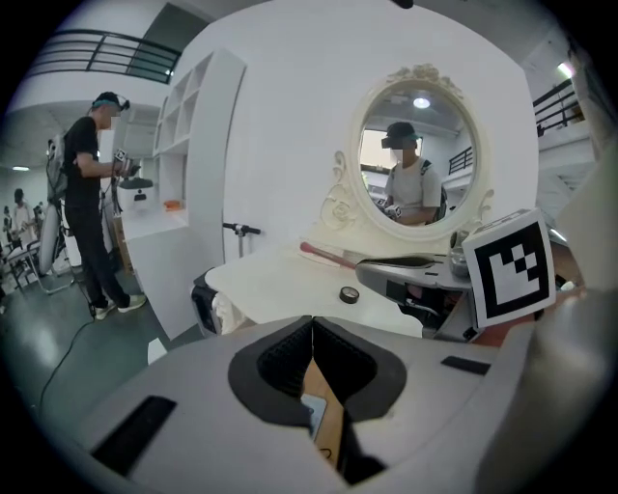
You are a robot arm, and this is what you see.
The estimated depth of the spot at pixel 386,123 from the camera is 16.4 inches.
The estimated depth of the spot at pixel 269,255 from the camera is 20.7 inches.
The estimated depth of the spot at pixel 346,246 from the camera is 18.5 inches.
The estimated depth of the spot at pixel 329,197 from the camera is 21.9 inches.
The estimated depth of the spot at pixel 338,197 from the camera is 21.5 inches.
